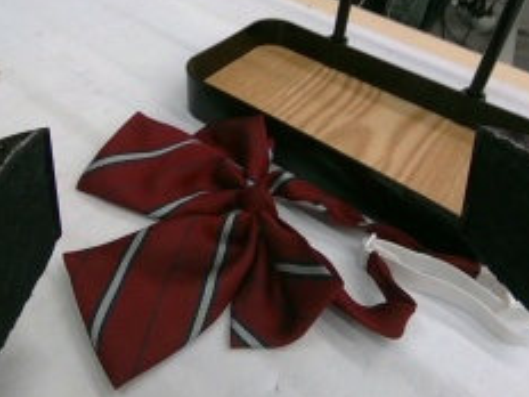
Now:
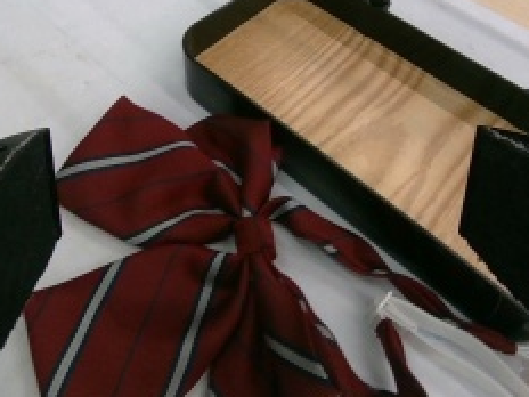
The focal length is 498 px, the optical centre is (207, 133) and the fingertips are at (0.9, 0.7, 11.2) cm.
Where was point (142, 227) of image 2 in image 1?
[161, 203]
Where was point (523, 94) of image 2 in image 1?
[460, 95]
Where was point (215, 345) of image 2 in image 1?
[233, 286]
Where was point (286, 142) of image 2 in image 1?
[277, 134]
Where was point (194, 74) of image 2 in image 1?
[198, 95]
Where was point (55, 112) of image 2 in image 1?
[79, 130]
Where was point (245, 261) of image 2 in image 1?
[253, 218]
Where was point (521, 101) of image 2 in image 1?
[460, 102]
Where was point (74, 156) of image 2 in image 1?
[100, 154]
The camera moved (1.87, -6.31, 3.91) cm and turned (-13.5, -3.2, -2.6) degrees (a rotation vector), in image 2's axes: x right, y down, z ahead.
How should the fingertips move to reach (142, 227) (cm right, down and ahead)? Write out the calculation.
Same point in image 1: (161, 203)
Lens distortion: small
Corrected for the turn = (161, 203) rotated by (13.5, 3.2, 2.6) degrees = (189, 84)
Shift in y = 84 − 227 = -143 px
Pixels from centre = 84 − 133 = -49 px
Depth = (focal length × move down − pixels from centre × move ahead) / shift = (498 × (-6.31) − (-49) × 3.91) / (-143) = (-3142.38 − (-191.59)) / (-143) = -2950.79 / (-143) = 20.6 cm
Right of the camera = (x − centre x) × depth / focal length = (142 − 207) × 20.6 / 498 = -2.7 cm
Down from the camera = (y − centre y) × depth / focal length = (227 − 133) × 20.6 / 498 = 3.9 cm
Offset = (right, down, depth) − fingertips = (-2.7, 3.9, 20.6) − (0.9, 0.7, 11.2) = (-3.6, 3.2, 9.4) cm
If I closed now, would that point be between the fingertips? no
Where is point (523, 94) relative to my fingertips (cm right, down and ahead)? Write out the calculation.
Same point in image 1: (460, 95)
Lens distortion: small
Corrected for the turn = (460, 95) rotated by (13.5, 3.2, 2.6) degrees = (513, -17)
Shift in y = -17 − 94 = -111 px
Pixels from centre = -17 − 133 = -150 px
Depth = (focal length × move down − pixels from centre × move ahead) / shift = (498 × (-6.31) − (-150) × 3.91) / (-111) = (-3142.38 − (-586.5)) / (-111) = -2555.88 / (-111) = 23.0 cm
Right of the camera = (x − centre x) × depth / focal length = (523 − 207) × 23.0 / 498 = 14.6 cm
Down from the camera = (y − centre y) × depth / focal length = (94 − 133) × 23.0 / 498 = -1.8 cm
Offset = (right, down, depth) − fingertips = (14.6, -1.8, 23.0) − (0.9, 0.7, 11.2) = (13.7, -2.5, 11.8) cm
If I closed now, would that point be between the fingertips? no
